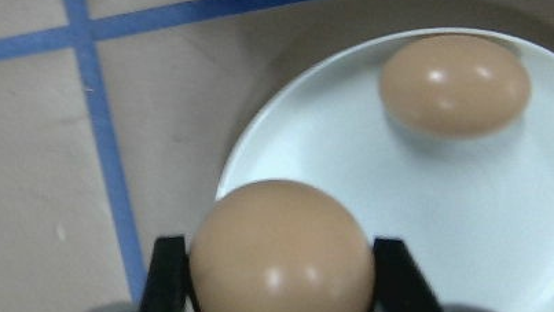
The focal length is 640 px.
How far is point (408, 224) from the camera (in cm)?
29.2
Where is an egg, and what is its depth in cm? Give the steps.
Location: (282, 274)
Opposite edges: (191, 278), (374, 278)
Size in the image = 374 - 191 = 183 px
Physical size: about 4.0 cm
Depth = focal length * physical size / size in the image = 640 * 4.0 / 183 = 14.0 cm
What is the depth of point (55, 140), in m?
0.291
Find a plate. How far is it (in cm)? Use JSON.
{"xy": [543, 219], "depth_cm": 28.8}
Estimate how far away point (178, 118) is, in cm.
28.7
